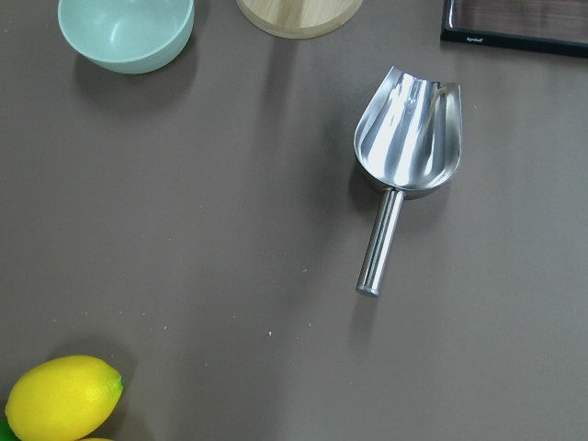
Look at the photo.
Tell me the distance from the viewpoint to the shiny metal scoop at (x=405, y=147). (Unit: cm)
40.1

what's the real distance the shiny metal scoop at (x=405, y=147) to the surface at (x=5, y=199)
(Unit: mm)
403

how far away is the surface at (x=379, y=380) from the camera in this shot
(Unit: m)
0.376

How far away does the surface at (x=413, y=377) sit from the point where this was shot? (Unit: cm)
37.6

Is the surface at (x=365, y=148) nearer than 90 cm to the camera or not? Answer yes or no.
Yes.

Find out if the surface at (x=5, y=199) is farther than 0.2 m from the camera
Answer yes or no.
Yes.

